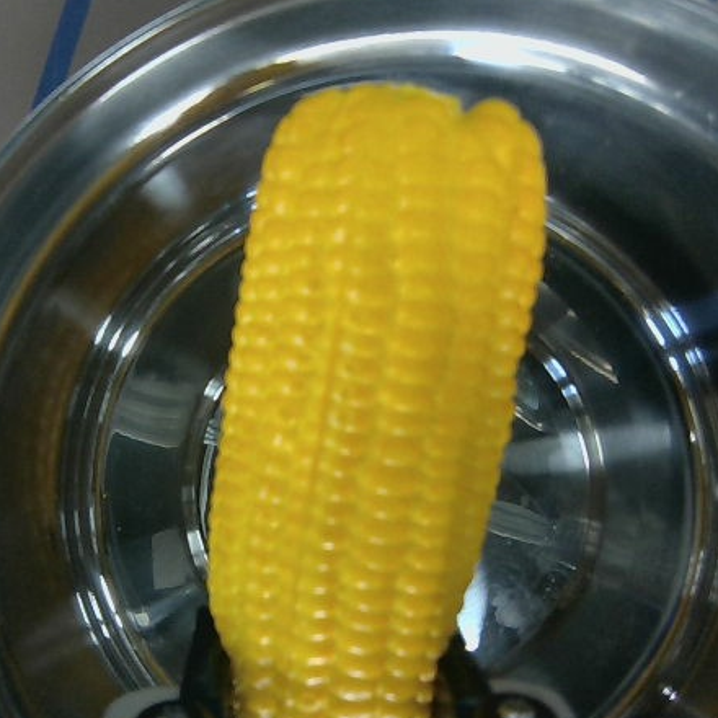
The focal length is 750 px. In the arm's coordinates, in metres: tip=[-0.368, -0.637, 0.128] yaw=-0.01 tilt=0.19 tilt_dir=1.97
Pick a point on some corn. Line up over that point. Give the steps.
Corn: at (392, 270)
Where the gripper would land: (319, 650)
Error right in the image ≈ 0.012 m
Error up in the image ≈ 0.069 m
Image right, in the arm's axes = (cos(yaw), sin(yaw)) = (cos(-0.01), sin(-0.01)) = (1.000, -0.010)
Image up, in the arm's axes = (-sin(yaw), cos(yaw)) = (0.010, 1.000)
Move = error right × image right + error up × image up = 0.012 × (1.000, -0.010) + 0.069 × (0.010, 1.000) = (0.013, 0.069) m
Target = tip + move = (-0.368, -0.637) + (0.013, 0.069) = (-0.355, -0.568) m
Distance to move = √(0.013² + 0.069²) = 0.070 m
Lined up to begin with (within 0.02 m)? 0.070 ≥ 0.02, so no
